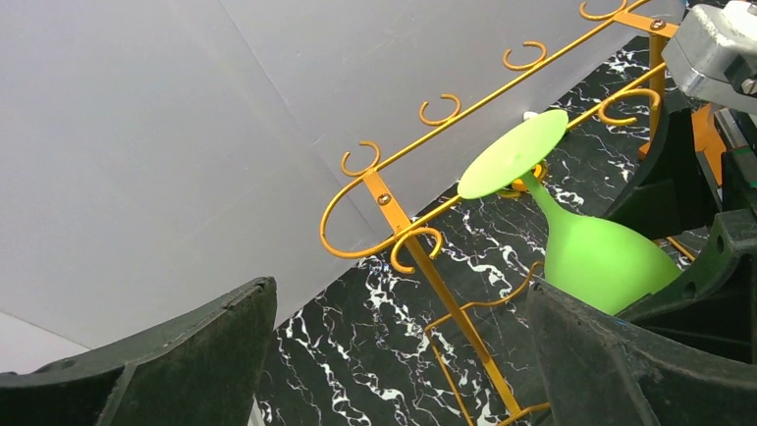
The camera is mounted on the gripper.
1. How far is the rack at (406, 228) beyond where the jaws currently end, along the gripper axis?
9.5 cm more.
